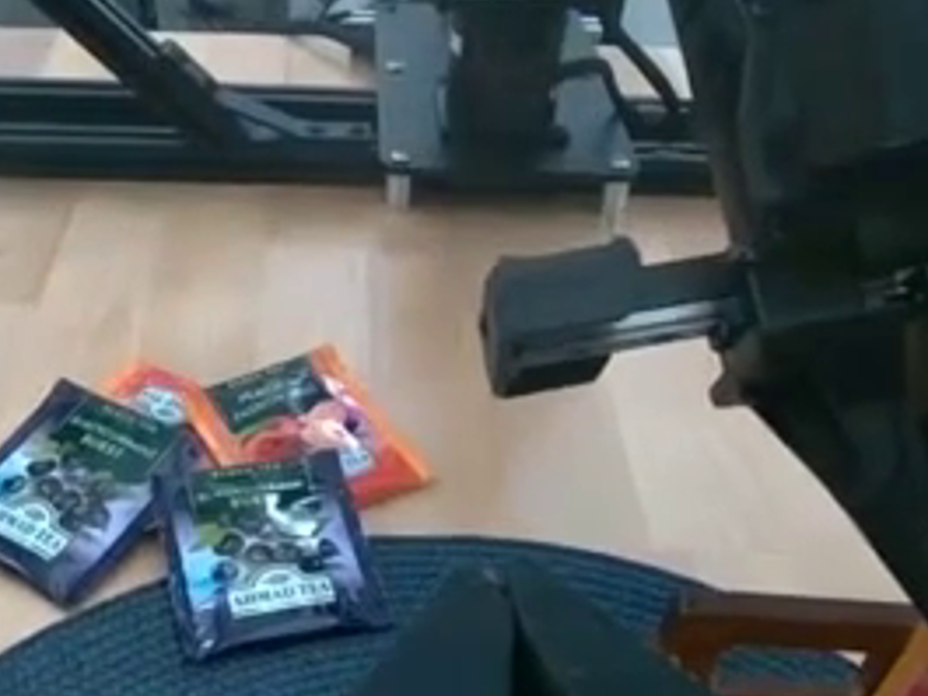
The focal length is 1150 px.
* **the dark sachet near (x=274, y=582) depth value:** 14.2 inches
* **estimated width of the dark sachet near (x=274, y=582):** 2.4 inches
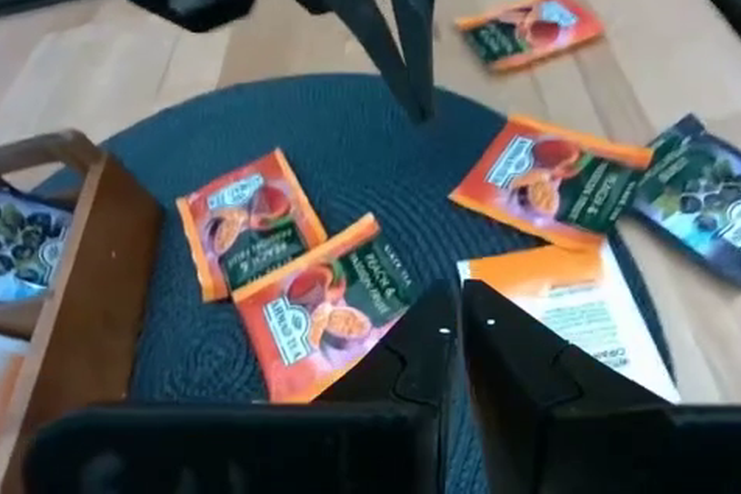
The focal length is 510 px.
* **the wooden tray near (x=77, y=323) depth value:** 8.0 inches
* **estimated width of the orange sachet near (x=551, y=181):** 2.9 inches
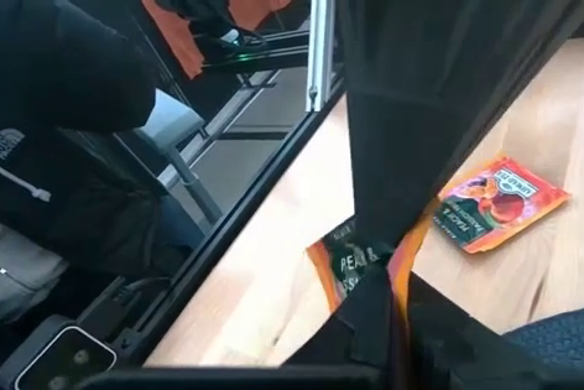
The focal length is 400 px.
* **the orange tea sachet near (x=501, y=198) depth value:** 10.3 inches
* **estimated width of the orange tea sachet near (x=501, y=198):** 2.9 inches
